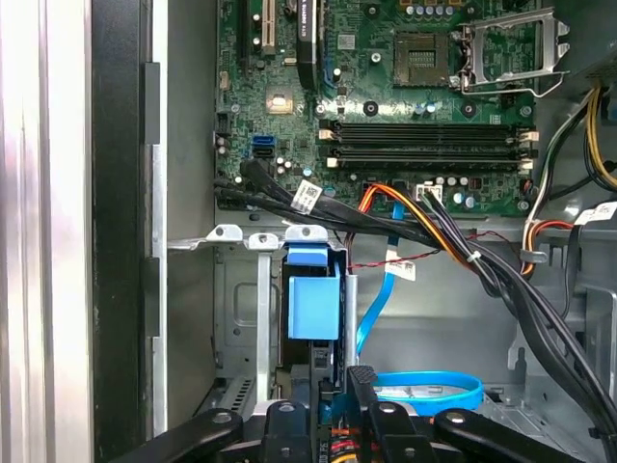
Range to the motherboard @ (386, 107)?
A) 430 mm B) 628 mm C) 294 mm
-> C
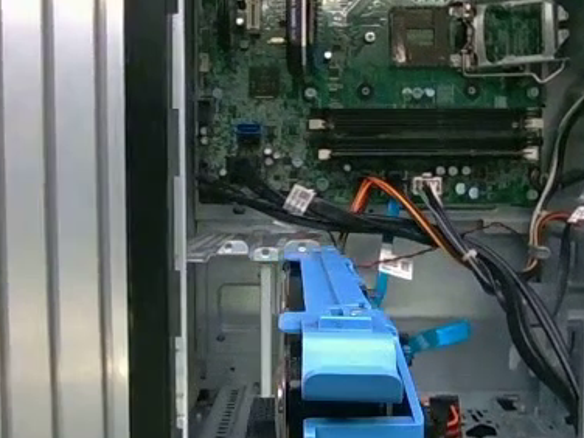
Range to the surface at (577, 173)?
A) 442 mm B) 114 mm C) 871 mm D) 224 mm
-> A
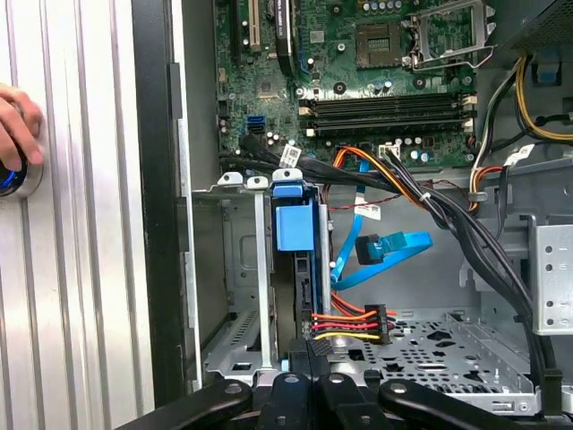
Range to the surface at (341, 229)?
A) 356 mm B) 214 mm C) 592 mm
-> A
